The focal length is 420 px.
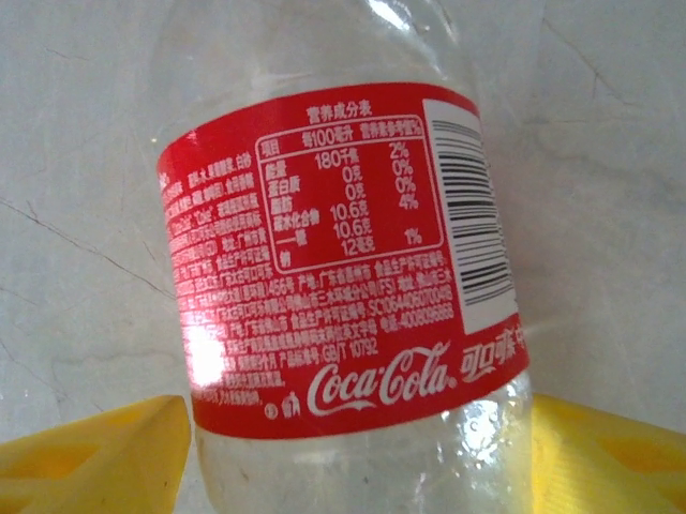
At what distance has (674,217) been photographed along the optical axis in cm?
9.3

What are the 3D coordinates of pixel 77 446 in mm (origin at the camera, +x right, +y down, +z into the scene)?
(-44, 32, 70)

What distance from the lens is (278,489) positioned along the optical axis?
0.237ft

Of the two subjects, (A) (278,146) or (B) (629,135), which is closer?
(A) (278,146)

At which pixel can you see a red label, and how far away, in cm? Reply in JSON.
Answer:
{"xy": [332, 257], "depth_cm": 6.4}

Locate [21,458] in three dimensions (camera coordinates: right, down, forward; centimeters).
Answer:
(-5.0, 3.2, 6.6)

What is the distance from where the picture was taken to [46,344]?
14.2 centimetres

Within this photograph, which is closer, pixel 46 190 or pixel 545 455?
pixel 545 455

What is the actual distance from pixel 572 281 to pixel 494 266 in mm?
39

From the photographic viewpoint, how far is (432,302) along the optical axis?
65 mm

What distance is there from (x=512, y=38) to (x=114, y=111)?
11.3 centimetres

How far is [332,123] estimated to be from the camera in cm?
6.4

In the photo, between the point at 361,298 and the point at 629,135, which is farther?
the point at 629,135

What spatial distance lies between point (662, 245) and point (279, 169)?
0.088m

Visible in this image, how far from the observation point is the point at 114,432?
0.074 meters

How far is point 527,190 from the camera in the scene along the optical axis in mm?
100

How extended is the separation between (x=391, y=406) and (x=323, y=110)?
0.046 m

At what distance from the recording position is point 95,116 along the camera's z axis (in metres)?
0.129
